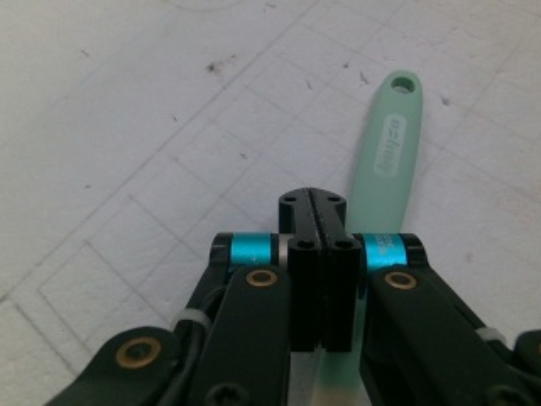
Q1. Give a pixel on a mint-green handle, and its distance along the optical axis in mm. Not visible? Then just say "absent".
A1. (384, 144), 119 mm

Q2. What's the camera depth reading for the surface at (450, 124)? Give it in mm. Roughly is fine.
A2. 127 mm

